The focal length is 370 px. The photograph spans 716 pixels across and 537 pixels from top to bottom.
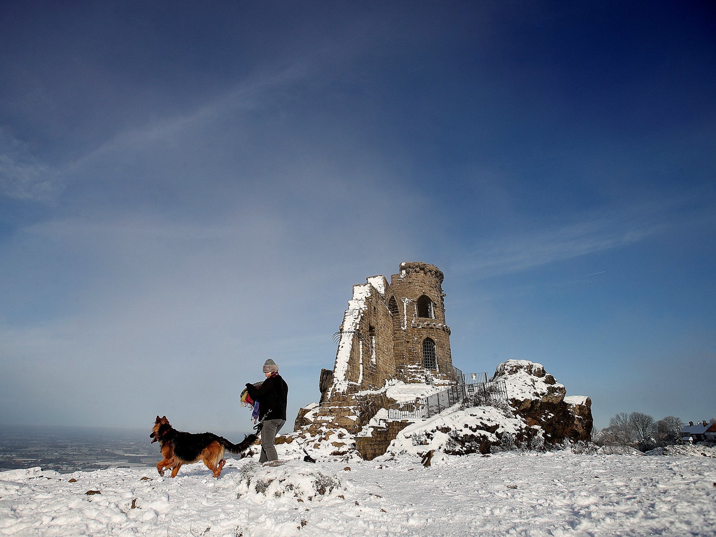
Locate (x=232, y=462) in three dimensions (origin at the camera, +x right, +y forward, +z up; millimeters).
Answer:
(-2597, 7559, -4021)

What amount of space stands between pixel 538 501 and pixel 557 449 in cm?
739

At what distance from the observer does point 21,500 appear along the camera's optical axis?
399 cm

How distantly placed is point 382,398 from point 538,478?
11.0 meters

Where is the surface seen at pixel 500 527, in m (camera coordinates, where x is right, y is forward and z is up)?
(1.56, 4.00, -2.84)

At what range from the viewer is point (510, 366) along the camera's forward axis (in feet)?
52.6

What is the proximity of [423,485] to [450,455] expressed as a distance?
12.3 feet

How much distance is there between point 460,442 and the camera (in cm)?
1088

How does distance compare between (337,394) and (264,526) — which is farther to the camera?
(337,394)

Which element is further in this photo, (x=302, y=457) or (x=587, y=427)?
(x=587, y=427)

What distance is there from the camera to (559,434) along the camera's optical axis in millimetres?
12781

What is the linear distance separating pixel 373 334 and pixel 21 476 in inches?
588

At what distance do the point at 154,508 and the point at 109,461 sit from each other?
14.9m

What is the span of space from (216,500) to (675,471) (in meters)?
6.04

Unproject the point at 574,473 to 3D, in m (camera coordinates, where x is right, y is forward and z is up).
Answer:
(3.63, 6.13, -3.44)

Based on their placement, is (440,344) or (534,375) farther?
(440,344)

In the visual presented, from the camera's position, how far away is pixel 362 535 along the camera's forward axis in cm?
404

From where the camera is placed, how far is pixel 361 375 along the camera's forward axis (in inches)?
632

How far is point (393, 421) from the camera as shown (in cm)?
1368

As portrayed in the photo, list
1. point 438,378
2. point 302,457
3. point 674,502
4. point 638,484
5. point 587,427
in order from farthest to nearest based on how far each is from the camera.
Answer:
point 438,378 > point 587,427 > point 302,457 > point 638,484 > point 674,502

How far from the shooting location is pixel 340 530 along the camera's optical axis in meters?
4.17

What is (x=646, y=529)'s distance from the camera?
3.41m

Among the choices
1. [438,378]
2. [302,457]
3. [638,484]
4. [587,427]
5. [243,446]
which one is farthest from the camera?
[438,378]
